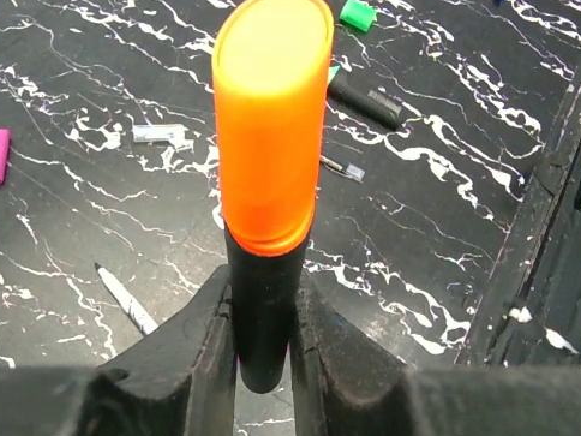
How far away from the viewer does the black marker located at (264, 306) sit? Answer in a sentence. The camera is 106 millimeters from the black marker located at (264, 306).
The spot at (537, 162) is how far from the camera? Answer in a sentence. It's about 495 millimeters away.
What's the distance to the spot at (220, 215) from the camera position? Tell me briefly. 400 millimeters.
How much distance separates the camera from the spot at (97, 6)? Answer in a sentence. It's 460 millimeters away.
